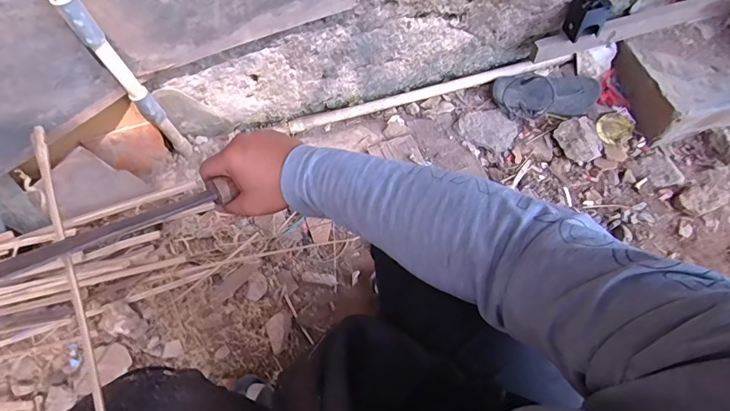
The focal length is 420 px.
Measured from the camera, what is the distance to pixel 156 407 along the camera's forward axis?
15.90 inches

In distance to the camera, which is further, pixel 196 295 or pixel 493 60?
pixel 493 60

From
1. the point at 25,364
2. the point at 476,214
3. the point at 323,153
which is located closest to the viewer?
the point at 476,214

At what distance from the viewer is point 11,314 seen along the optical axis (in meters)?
0.76

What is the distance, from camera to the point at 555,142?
0.95 metres

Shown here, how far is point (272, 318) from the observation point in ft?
2.66

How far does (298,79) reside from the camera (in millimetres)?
873

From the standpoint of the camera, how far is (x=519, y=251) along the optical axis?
335 mm

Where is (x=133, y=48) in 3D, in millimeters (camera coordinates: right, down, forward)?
(-385, -262, 695)

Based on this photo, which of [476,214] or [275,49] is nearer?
[476,214]

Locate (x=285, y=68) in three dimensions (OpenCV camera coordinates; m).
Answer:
(-0.159, -0.275, 0.840)

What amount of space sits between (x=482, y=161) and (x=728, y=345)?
754mm

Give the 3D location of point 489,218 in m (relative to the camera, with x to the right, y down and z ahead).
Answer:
(0.104, 0.011, 0.350)

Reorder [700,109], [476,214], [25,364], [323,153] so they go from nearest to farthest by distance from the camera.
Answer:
[476,214] < [323,153] < [25,364] < [700,109]

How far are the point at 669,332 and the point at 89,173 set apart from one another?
93.3 cm

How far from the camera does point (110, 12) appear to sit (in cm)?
63.1

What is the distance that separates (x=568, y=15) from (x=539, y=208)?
0.70 meters

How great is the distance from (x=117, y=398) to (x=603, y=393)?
0.41 meters

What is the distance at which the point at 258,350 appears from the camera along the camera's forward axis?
79.5 centimetres

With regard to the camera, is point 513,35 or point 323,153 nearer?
point 323,153

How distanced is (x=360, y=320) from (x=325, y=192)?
0.13 metres

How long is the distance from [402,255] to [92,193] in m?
0.74

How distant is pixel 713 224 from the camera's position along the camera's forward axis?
2.947ft
